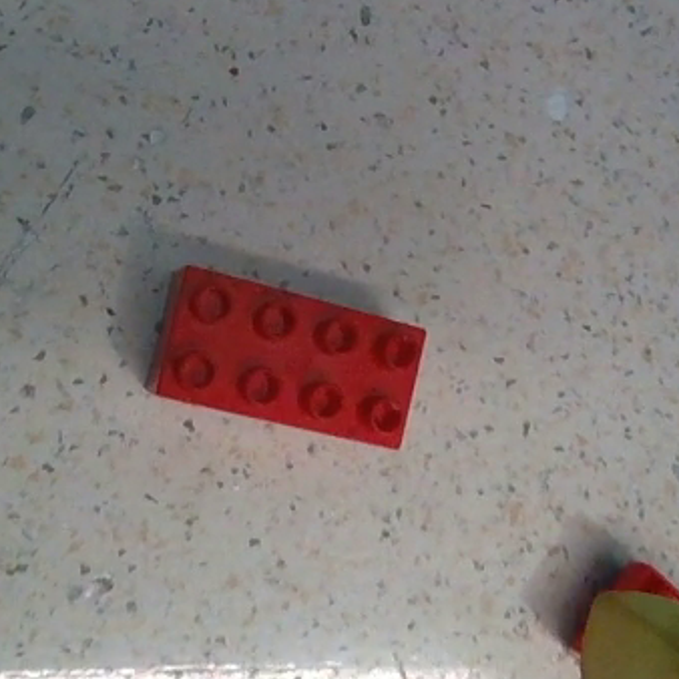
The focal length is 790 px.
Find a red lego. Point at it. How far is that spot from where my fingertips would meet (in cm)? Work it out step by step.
Where the fingertips would meet: at (249, 633), depth ≈ 9.3 cm
Red lego: at (250, 348), depth ≈ 18.6 cm
Ahead = object depth − fingertip depth = 18.6 − 9.3 = 9.3 cm
Right of the fingertips ≈ 0.1 cm
Down from the fingertips ≈ -3.4 cm
Total distance = √(ahead² + right² + down²) = √(9.3² + 0.1² + (-3.4)²) = 9.9 cm
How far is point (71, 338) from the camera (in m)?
0.194
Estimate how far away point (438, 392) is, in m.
0.219
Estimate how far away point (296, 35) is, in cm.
20.7
